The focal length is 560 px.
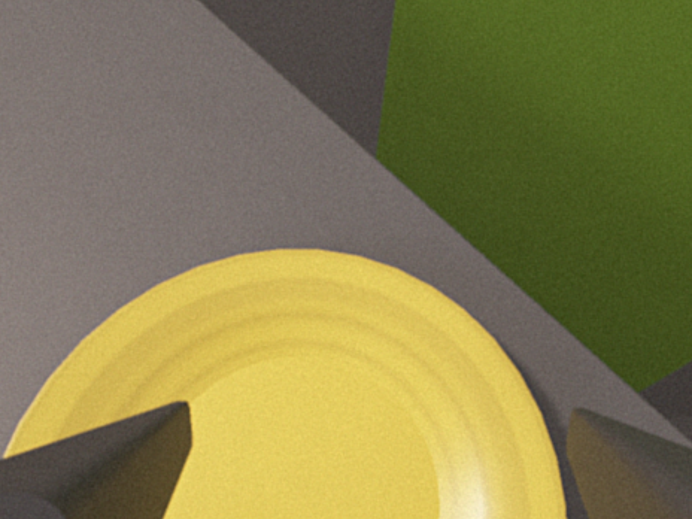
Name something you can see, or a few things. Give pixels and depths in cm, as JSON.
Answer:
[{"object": "plate", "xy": [318, 406], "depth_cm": 24.8}]

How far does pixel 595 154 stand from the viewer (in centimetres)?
64.4

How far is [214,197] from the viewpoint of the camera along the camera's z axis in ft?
1.002

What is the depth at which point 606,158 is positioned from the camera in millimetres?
636

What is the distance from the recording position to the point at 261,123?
33.3cm

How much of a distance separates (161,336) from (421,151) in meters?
0.737

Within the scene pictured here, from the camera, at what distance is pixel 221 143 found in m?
0.324

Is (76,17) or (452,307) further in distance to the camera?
(76,17)

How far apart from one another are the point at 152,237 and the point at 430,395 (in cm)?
15.9

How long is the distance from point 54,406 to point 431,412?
0.152 metres

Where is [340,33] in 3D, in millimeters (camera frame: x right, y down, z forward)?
(-11, -576, 1428)

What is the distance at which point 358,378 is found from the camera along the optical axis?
0.254 m

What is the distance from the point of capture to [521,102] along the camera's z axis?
2.262ft

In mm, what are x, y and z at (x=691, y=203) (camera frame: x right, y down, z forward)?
(377, -61, 580)

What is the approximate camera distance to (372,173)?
12.52 inches

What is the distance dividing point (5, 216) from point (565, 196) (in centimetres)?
63.2
